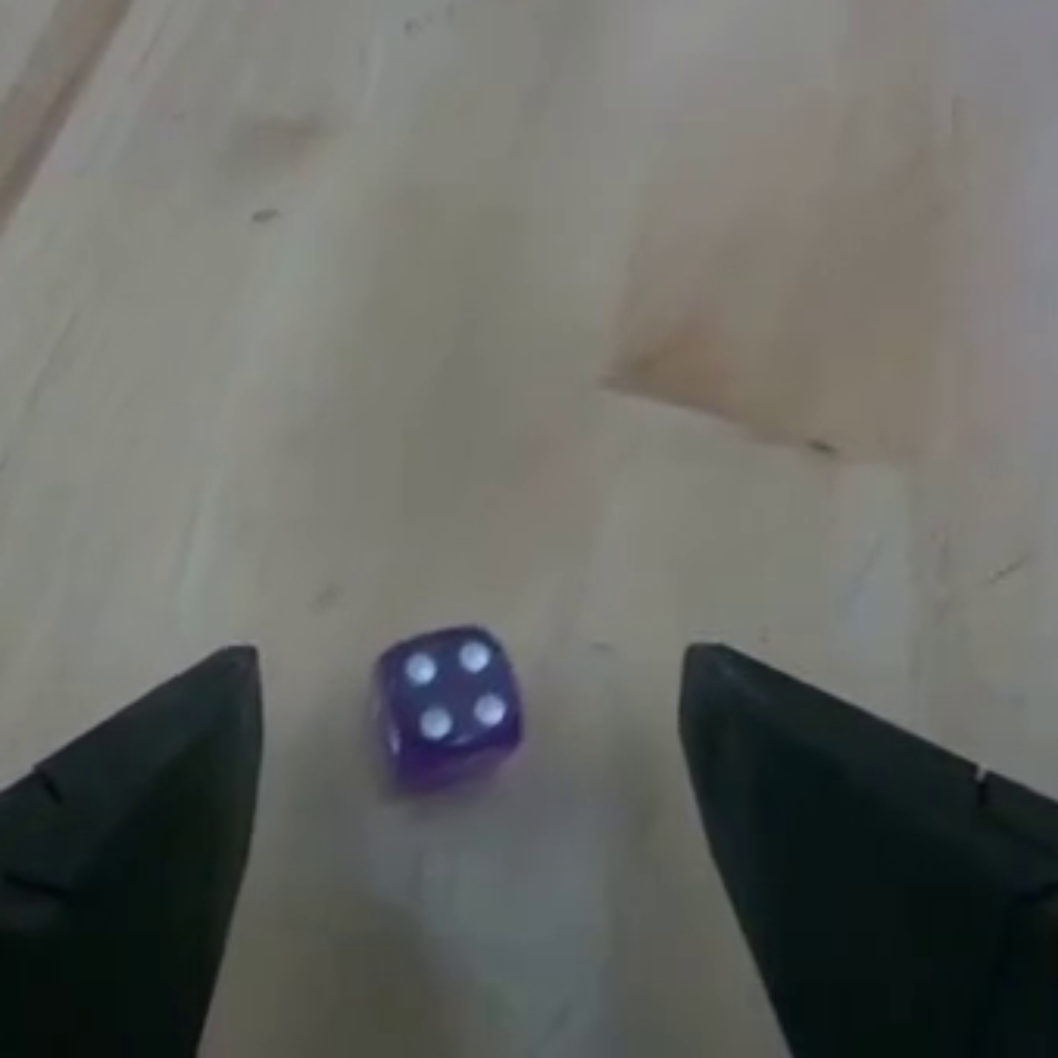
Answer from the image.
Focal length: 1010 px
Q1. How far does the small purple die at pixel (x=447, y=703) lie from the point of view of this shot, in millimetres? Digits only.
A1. 108

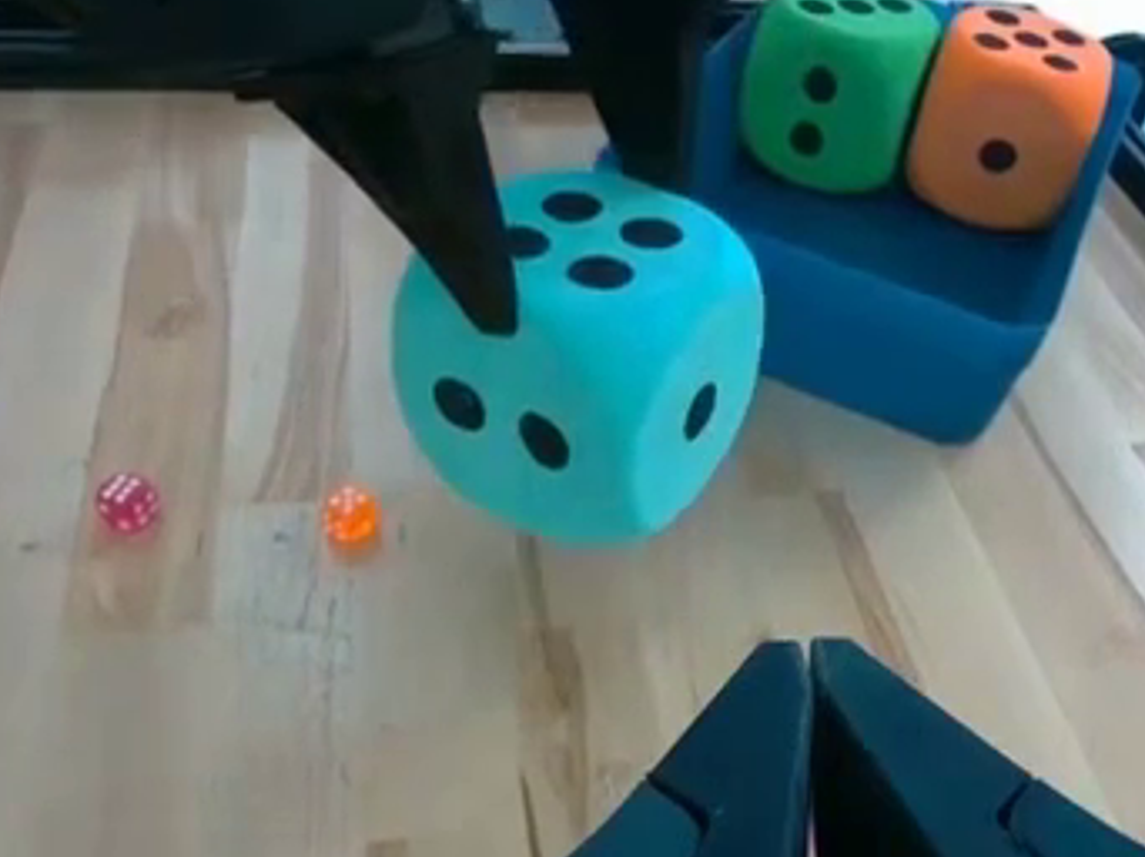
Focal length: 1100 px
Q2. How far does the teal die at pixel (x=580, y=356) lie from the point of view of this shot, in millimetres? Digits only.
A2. 268

